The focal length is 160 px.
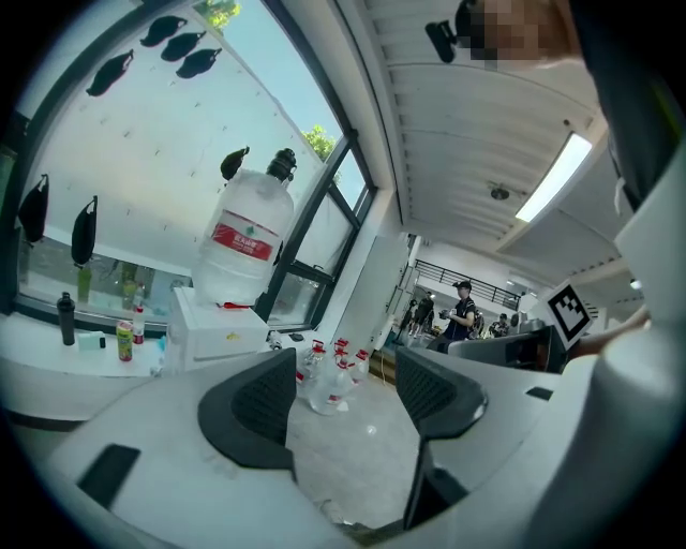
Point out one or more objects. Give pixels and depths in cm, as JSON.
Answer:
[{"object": "dispenser", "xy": [220, 327], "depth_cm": 37.9}]

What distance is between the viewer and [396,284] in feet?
6.598

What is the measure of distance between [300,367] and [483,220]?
318.5 centimetres

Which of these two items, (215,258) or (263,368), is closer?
(263,368)

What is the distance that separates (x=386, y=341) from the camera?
3.091 meters

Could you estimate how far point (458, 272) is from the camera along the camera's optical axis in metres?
6.716

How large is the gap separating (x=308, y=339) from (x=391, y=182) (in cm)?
225.0

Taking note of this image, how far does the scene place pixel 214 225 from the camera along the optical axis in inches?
15.37

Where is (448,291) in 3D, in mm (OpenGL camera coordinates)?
(4669, -875, -6747)

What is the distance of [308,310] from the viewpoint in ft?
6.393

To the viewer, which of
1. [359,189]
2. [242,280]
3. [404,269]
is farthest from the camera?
[404,269]

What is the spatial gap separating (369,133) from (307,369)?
2.326 meters

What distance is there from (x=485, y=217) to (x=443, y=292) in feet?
18.443

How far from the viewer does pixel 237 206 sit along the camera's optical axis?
1.306ft

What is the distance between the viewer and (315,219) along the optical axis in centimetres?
143.5

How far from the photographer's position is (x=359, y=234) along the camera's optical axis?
213.5 centimetres

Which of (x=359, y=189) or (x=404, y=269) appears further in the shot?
(x=404, y=269)

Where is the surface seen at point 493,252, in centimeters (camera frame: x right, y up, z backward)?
(265.4, 36.0, -233.8)
